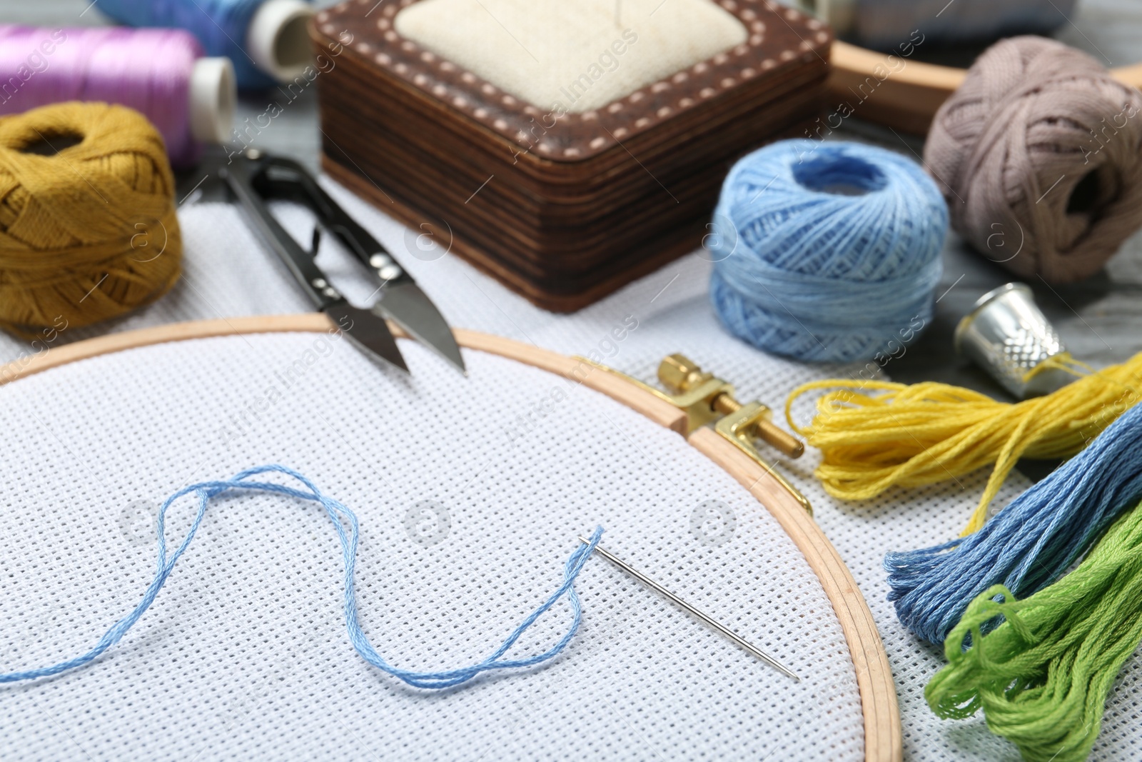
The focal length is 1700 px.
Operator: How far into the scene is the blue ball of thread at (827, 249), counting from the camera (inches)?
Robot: approx. 13.4 inches
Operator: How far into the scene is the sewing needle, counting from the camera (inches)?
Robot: approx. 11.8 inches
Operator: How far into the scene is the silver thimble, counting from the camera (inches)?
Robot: approx. 14.0 inches
